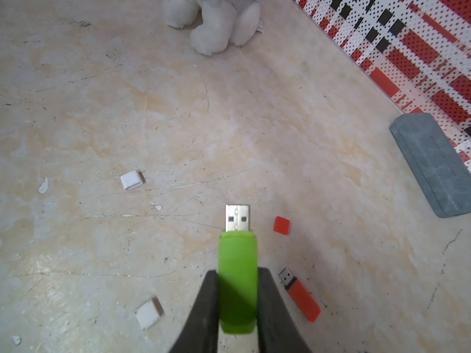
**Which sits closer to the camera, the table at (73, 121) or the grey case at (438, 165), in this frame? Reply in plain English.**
The table is nearer the lens.

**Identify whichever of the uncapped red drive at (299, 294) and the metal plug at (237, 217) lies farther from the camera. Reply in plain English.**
The uncapped red drive is the more distant one.

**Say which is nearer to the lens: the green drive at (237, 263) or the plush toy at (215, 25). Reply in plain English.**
Pretty sure it's the green drive.

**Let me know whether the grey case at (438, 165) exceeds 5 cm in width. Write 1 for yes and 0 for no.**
1

